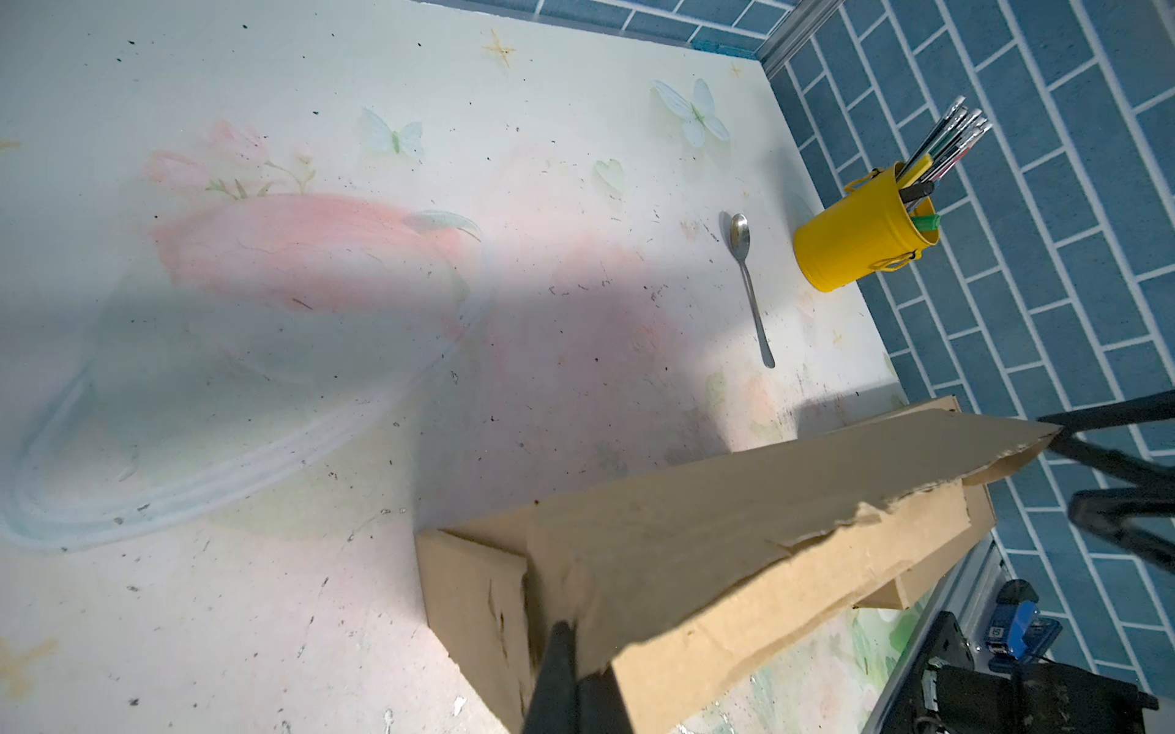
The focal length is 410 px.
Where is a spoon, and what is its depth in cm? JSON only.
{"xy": [740, 230], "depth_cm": 46.0}
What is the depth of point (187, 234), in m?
0.226
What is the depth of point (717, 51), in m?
0.593
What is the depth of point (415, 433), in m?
0.259
